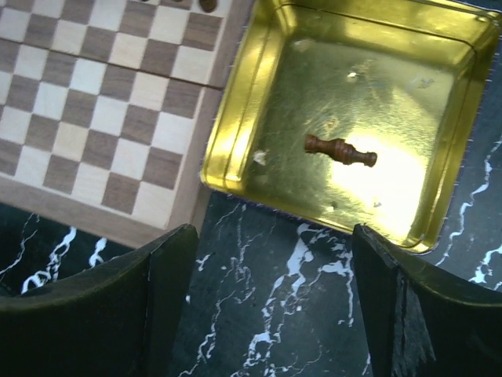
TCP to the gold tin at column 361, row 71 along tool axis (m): 0.170
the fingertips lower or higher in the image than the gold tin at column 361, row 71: lower
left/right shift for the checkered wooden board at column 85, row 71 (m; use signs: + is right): -0.169
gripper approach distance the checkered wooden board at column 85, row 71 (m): 0.191
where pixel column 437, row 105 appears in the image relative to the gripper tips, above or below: above
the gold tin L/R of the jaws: right
